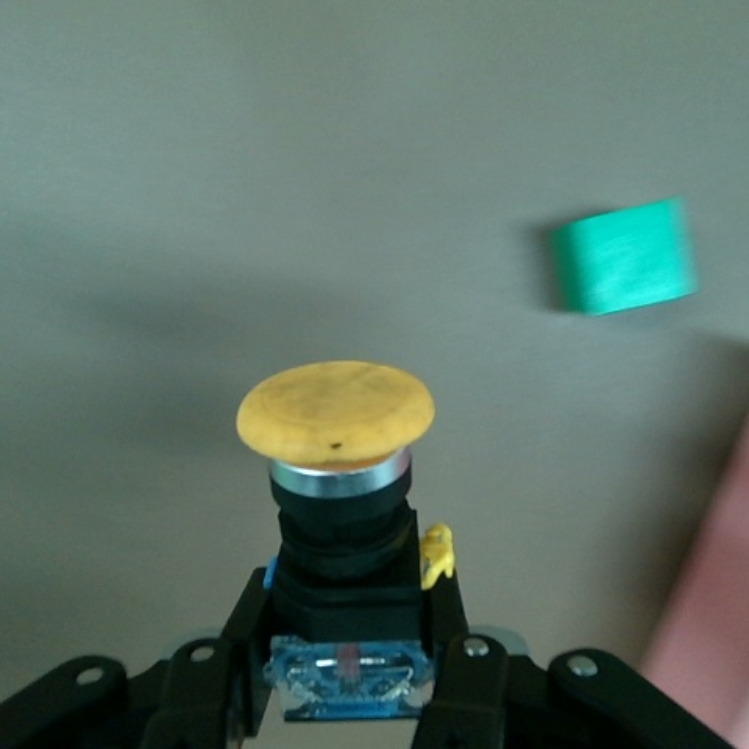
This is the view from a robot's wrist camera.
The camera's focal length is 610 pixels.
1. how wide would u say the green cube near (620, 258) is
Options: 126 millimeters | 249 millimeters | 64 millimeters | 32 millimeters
64 millimeters
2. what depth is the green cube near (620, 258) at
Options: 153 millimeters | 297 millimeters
297 millimeters
